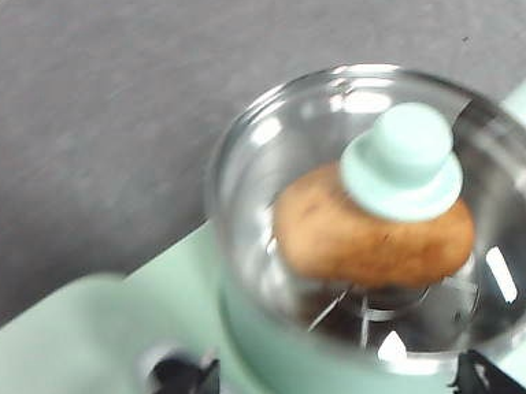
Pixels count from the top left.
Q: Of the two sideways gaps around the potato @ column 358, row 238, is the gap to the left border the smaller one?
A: no
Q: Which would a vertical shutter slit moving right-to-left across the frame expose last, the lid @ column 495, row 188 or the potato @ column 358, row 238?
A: the potato
